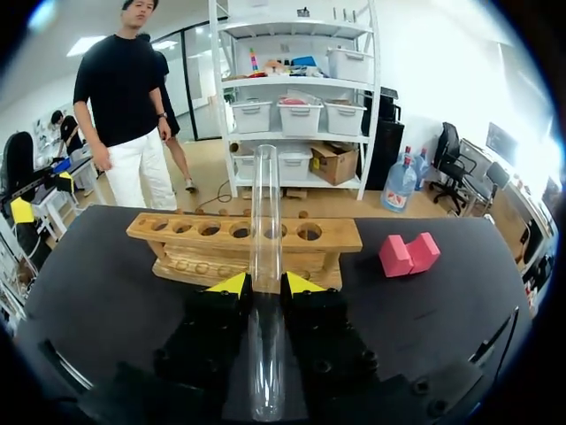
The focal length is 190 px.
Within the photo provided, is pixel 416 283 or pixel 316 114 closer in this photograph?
pixel 416 283

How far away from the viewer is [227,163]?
1498 mm

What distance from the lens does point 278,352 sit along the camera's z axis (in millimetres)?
82

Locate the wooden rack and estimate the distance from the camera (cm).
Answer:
(242,239), 15.4 cm

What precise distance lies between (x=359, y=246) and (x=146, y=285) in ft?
0.855

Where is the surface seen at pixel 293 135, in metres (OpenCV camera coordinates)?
(0.148, -0.485, 1.220)

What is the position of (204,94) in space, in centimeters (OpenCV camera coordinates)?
(-116.4, -195.1, 268.4)

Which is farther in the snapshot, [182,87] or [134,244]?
[182,87]

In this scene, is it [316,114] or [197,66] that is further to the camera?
[197,66]

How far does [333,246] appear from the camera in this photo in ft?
0.469

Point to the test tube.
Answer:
(264,221)

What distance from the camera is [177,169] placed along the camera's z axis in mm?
2275

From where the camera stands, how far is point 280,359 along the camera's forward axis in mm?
82

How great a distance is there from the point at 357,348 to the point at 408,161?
5.350 ft

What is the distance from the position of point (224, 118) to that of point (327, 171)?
0.903 m

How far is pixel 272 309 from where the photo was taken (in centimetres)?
9.4

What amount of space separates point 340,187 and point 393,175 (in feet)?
1.566

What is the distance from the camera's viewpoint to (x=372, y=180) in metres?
1.589

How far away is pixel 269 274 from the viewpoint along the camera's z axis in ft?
0.326
